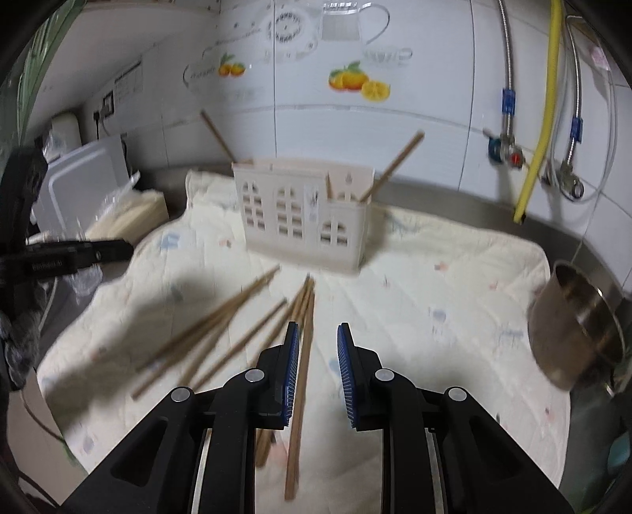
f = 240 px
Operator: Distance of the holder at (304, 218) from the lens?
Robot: ~30.8 cm
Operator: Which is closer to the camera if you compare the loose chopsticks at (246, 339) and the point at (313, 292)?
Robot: the loose chopsticks at (246, 339)
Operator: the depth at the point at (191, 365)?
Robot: ~22.2 cm
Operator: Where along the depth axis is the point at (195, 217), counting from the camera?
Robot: ~46.5 cm
